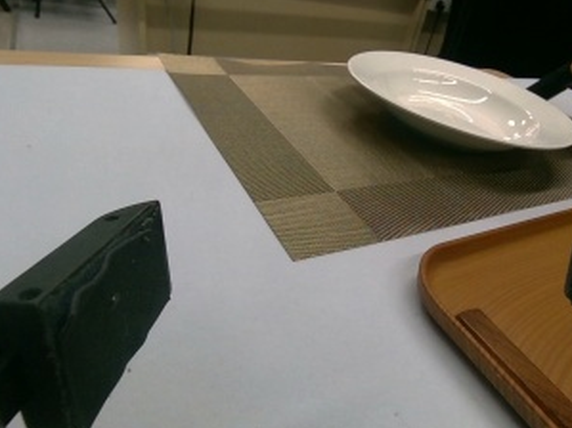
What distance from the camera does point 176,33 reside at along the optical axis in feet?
4.666

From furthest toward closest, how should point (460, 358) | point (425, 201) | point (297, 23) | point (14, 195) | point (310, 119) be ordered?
point (297, 23)
point (310, 119)
point (425, 201)
point (14, 195)
point (460, 358)

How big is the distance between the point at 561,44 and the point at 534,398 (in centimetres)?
140.8

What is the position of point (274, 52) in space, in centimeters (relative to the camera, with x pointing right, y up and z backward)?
(-4.2, 63.4, -163.1)

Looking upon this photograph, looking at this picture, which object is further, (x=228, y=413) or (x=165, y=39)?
(x=165, y=39)

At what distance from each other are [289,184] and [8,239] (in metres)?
0.145

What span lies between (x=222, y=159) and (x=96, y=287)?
21.0cm

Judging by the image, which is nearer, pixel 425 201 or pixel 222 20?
pixel 425 201

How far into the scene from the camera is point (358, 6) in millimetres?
1705

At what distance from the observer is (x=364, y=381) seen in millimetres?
157

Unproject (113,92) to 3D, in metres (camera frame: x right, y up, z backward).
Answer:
(-0.130, 0.092, -0.326)

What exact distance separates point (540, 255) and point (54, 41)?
2660 mm

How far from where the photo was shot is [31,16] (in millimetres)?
2588

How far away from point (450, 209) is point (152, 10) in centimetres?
137.5

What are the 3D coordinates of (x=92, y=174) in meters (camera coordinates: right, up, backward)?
(-0.105, 0.022, -0.238)

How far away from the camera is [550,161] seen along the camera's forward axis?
0.366 m

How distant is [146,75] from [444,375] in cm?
32.9

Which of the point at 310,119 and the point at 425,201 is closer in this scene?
the point at 425,201

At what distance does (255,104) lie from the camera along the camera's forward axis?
35.7 cm

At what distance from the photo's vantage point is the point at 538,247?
0.241 metres

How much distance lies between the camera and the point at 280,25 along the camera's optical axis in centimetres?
158.2

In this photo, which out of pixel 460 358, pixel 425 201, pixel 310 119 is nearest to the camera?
pixel 460 358

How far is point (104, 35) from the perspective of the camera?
98.34 inches
